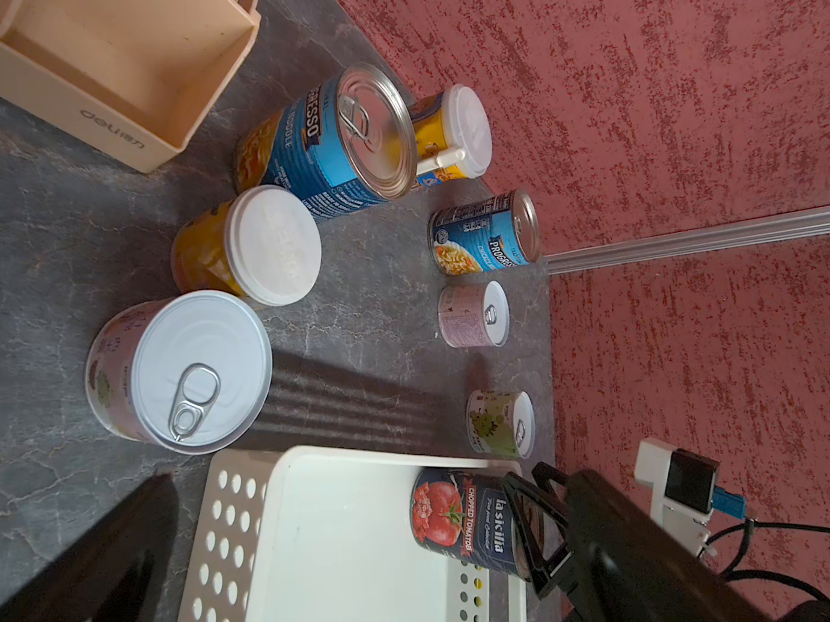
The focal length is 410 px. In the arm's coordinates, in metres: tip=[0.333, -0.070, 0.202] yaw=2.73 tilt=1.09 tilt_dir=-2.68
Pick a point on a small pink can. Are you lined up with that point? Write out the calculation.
Small pink can: at (473, 306)
Spot straight below the gripper: (84, 435)
Gap right in the image ≈ 0.367 m
Gap up in the image ≈ 0.109 m
Image right, in the arm's axes = (cos(yaw), sin(yaw)) = (cos(2.73), sin(2.73)) = (-0.916, 0.400)
Image up, in the arm's axes = (-sin(yaw), cos(yaw)) = (-0.400, -0.916)
Move = gap right × image right + gap up × image up = 0.367 × (-0.916, 0.400) + 0.109 × (-0.400, -0.916) = (-0.380, 0.047) m
Goal = tip + move = (0.333, -0.070) + (-0.380, 0.047) = (-0.047, -0.023) m
Distance to move = √((-0.380)² + 0.047²) = 0.383 m
Lined up (within 0.02 m)? 0.383 ≥ 0.02, so no
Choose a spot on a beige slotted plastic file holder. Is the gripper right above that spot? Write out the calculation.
Beige slotted plastic file holder: at (89, 8)
Spot straight below the gripper: (84, 435)
Gap right in the image ≈ -0.042 m
Gap up in the image ≈ 0.209 m
Image right, in the arm's axes = (cos(yaw), sin(yaw)) = (cos(2.73), sin(2.73)) = (-0.916, 0.400)
Image up, in the arm's axes = (-sin(yaw), cos(yaw)) = (-0.400, -0.916)
Move = gap right × image right + gap up × image up = -0.042 × (-0.916, 0.400) + 0.209 × (-0.400, -0.916) = (-0.045, -0.208) m
Goal = tip + move = (0.333, -0.070) + (-0.045, -0.208) = (0.288, -0.278) m
Distance to move = √((-0.045)² + (-0.208)²) = 0.213 m
Lined up (within 0.02 m)? 0.213 ≥ 0.02, so no
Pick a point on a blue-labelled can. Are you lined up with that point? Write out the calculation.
Blue-labelled can: at (485, 237)
Spot straight below the gripper: (84, 435)
Gap right in the image ≈ 0.348 m
Gap up in the image ≈ 0.179 m
Image right, in the arm's axes = (cos(yaw), sin(yaw)) = (cos(2.73), sin(2.73)) = (-0.916, 0.400)
Image up, in the arm's axes = (-sin(yaw), cos(yaw)) = (-0.400, -0.916)
Move = gap right × image right + gap up × image up = 0.348 × (-0.916, 0.400) + 0.179 × (-0.400, -0.916) = (-0.390, -0.025) m
Goal = tip + move = (0.333, -0.070) + (-0.390, -0.025) = (-0.057, -0.095) m
Distance to move = √((-0.390)² + (-0.025)²) = 0.391 m
Lined up (within 0.02 m)? 0.391 ≥ 0.02, so no
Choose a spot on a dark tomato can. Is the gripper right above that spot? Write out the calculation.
Dark tomato can: at (461, 514)
Spot straight below the gripper: (84, 435)
Gap right in the image ≈ 0.299 m
Gap up in the image ≈ -0.085 m
Image right, in the arm's axes = (cos(yaw), sin(yaw)) = (cos(2.73), sin(2.73)) = (-0.916, 0.400)
Image up, in the arm's axes = (-sin(yaw), cos(yaw)) = (-0.400, -0.916)
Move = gap right × image right + gap up × image up = 0.299 × (-0.916, 0.400) + (-0.085) × (-0.400, -0.916) = (-0.240, 0.197) m
Goal = tip + move = (0.333, -0.070) + (-0.240, 0.197) = (0.093, 0.127) m
Distance to move = √((-0.240)² + 0.197²) = 0.310 m
Lined up (within 0.02 m)? 0.310 ≥ 0.02, so no
